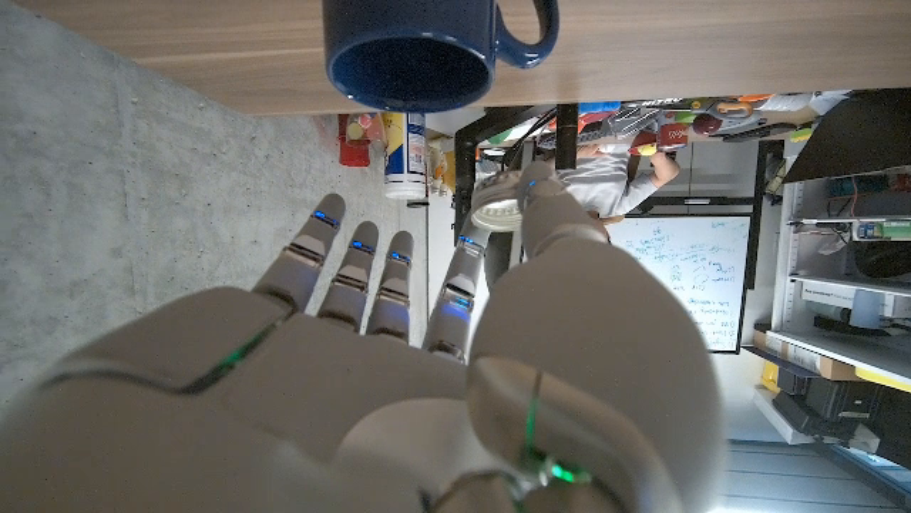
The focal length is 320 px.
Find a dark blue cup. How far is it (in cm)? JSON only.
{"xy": [413, 49], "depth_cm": 17.9}
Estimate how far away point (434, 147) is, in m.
1.067
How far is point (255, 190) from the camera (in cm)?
54.9
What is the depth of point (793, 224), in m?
1.861
